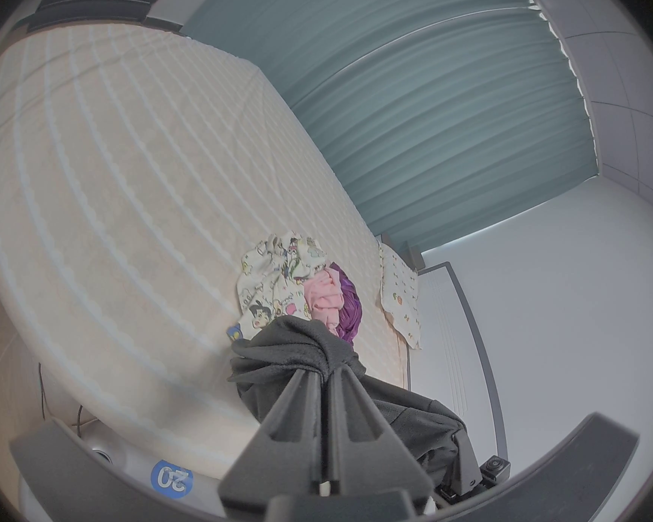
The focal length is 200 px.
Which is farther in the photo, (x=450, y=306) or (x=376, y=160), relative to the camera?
(x=376, y=160)

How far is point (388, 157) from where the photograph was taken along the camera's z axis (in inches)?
55.07

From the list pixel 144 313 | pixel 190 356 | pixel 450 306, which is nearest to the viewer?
pixel 144 313

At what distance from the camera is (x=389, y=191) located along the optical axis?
1550mm

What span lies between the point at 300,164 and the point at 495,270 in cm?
142.5

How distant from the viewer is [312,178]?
0.878 m

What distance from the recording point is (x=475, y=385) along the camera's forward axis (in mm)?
686

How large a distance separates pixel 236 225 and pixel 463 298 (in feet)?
4.413

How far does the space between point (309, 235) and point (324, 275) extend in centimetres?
23.1

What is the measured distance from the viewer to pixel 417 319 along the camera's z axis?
1.097m

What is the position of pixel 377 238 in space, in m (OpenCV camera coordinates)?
(0.486, -0.214, 1.818)

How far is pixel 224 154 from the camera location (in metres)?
0.442

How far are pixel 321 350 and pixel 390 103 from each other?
1.672m

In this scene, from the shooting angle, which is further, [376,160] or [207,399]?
[376,160]

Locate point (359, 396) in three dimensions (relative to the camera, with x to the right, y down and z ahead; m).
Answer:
(0.012, 0.050, 0.062)

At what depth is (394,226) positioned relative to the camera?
172.4 cm

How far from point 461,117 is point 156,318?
1.899m

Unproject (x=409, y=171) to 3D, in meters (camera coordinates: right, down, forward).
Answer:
(0.666, -0.713, 1.418)

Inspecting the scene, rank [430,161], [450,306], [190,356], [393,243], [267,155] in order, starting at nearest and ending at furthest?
[190,356], [267,155], [450,306], [430,161], [393,243]

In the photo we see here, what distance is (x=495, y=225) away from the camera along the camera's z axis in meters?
1.418

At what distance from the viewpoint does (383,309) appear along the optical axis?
38.88 inches

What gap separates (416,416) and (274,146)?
33.57 inches
